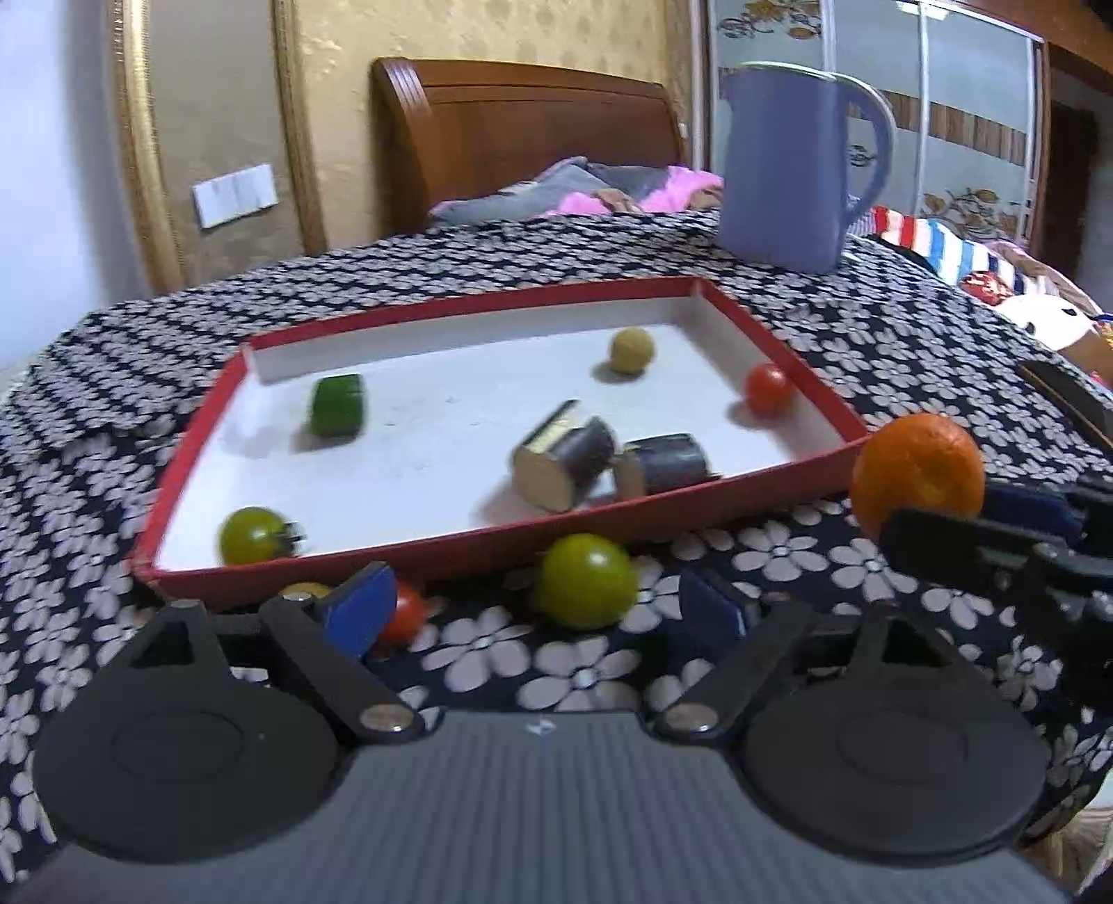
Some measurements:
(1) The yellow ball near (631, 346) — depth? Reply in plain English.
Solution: The camera is separated from the yellow ball near (631, 346) by 286 mm.
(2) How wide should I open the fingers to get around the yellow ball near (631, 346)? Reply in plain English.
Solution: The physical width of the yellow ball near (631, 346) comes out to 26 mm.
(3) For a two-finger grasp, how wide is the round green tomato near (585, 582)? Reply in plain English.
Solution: To fit around the round green tomato near (585, 582), the fingers should spread 32 mm.
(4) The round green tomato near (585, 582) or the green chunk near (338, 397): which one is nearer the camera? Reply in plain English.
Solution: Of the round green tomato near (585, 582) and the green chunk near (338, 397), the shallower in depth is the round green tomato.
